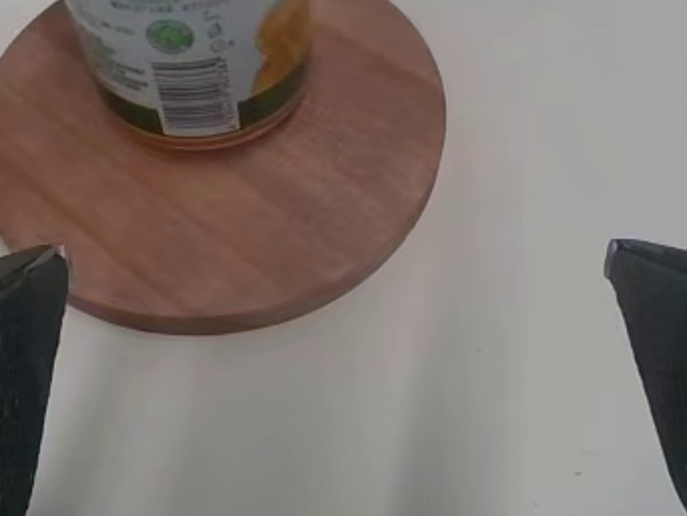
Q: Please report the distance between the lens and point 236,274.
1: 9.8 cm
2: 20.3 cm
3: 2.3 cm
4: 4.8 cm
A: 2
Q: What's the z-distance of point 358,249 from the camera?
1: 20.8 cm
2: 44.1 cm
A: 1
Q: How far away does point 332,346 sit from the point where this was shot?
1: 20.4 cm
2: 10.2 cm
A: 1
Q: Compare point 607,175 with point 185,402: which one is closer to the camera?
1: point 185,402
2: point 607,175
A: 1
